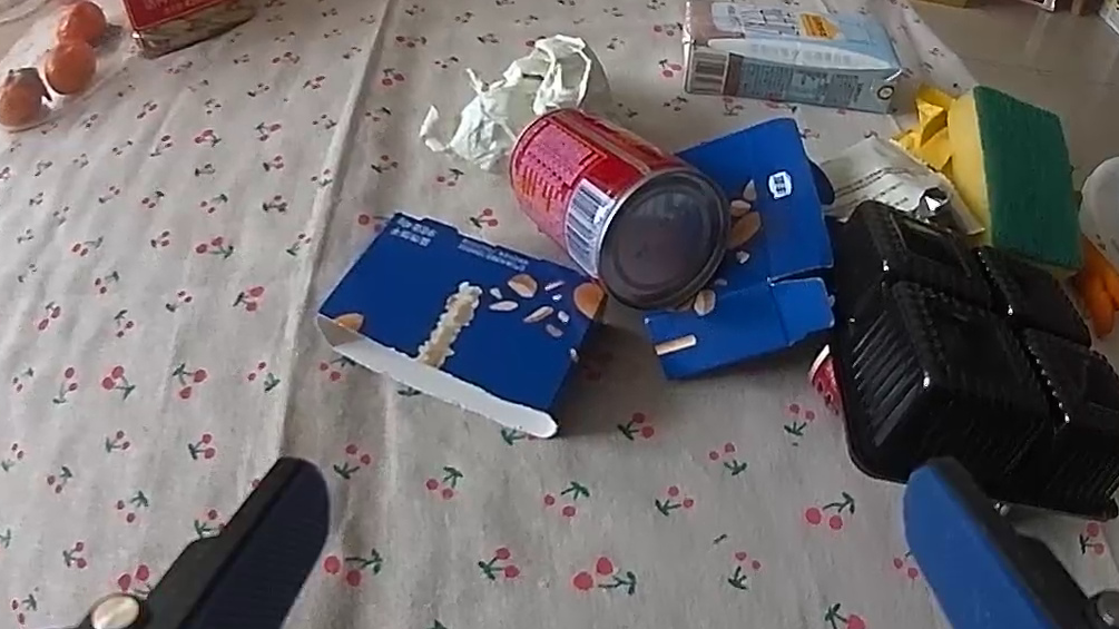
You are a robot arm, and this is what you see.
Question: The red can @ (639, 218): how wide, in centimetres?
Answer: Probably around 4.7cm.

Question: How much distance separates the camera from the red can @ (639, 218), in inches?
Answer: 8.4in from the camera.

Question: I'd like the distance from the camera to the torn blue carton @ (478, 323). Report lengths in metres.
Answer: Around 0.229m.

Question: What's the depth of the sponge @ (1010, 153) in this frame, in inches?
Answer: Roughly 10.8in from the viewpoint.

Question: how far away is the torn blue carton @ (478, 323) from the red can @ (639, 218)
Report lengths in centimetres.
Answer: Best guess: 6.6cm.

